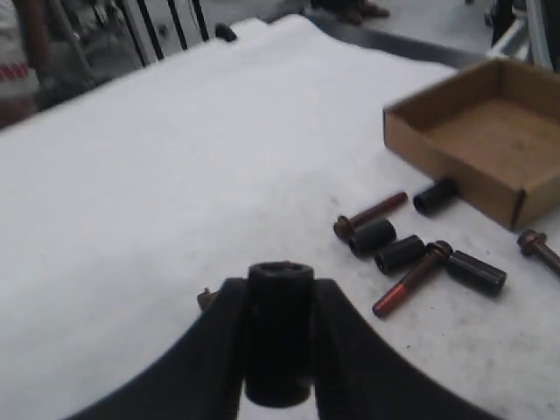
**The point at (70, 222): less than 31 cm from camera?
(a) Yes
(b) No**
(b)

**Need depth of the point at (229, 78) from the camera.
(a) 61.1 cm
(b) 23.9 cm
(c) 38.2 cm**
(a)

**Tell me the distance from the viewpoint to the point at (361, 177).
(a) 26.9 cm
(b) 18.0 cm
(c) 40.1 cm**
(c)

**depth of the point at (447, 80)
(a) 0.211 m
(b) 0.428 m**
(b)

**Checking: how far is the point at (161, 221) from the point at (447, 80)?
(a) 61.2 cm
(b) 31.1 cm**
(b)

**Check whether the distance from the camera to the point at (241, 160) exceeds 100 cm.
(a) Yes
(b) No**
(b)

